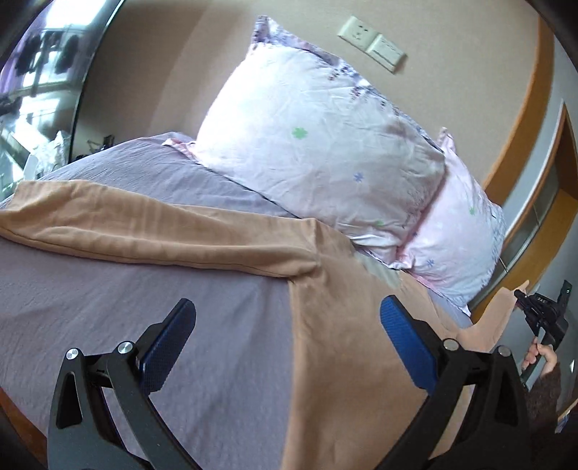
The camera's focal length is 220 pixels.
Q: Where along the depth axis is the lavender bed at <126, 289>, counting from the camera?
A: ~0.146 m
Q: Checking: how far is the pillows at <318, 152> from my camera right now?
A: ~0.384 m
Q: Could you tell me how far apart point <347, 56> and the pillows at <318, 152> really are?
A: ~0.333 m
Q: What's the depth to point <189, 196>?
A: ~0.310 m
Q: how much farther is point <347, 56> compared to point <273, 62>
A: ~0.071 m
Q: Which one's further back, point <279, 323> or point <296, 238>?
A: point <296, 238>
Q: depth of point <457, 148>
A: ~0.519 m
